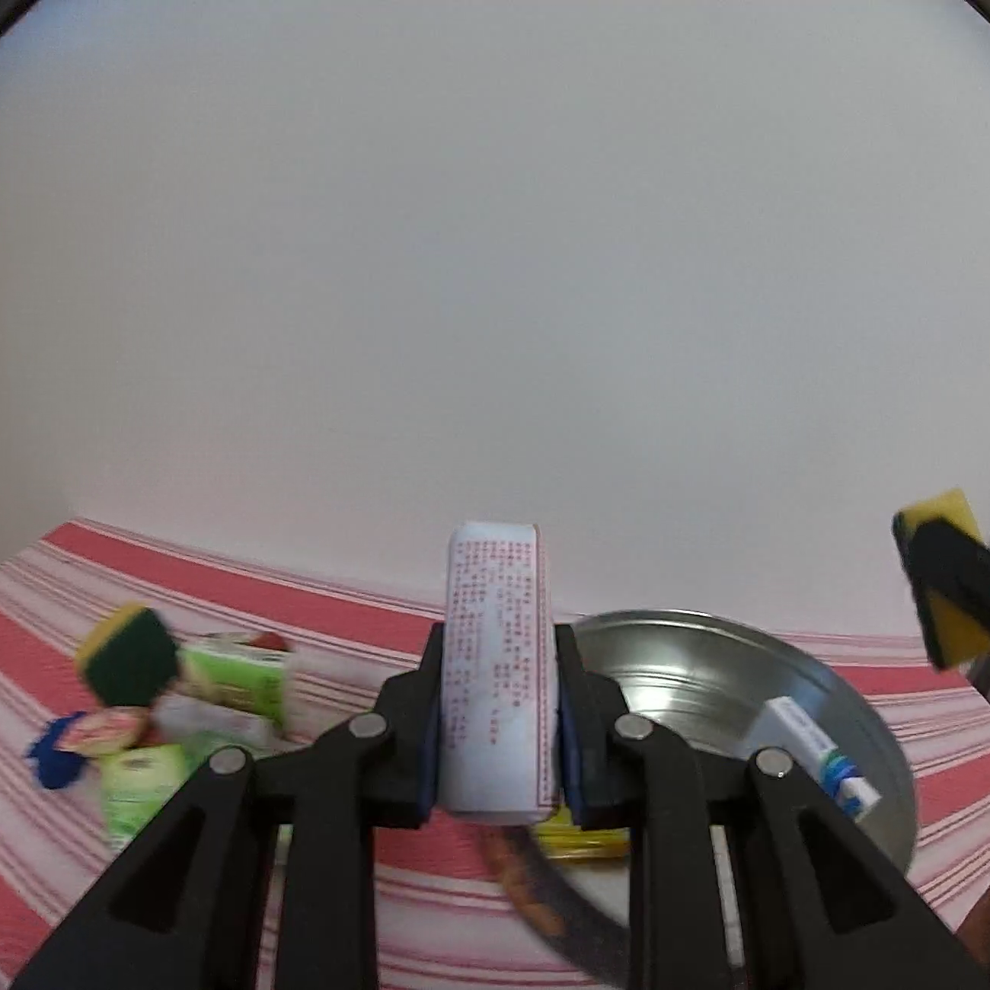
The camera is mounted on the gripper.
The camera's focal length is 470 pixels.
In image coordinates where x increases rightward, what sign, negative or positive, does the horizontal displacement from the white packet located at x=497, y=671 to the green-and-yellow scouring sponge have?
Negative
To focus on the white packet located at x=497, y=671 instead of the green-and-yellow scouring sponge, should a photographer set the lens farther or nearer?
Nearer
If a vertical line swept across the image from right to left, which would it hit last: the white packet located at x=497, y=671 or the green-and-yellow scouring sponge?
The green-and-yellow scouring sponge
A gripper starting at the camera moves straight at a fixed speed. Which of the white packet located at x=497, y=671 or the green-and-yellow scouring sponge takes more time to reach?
The green-and-yellow scouring sponge
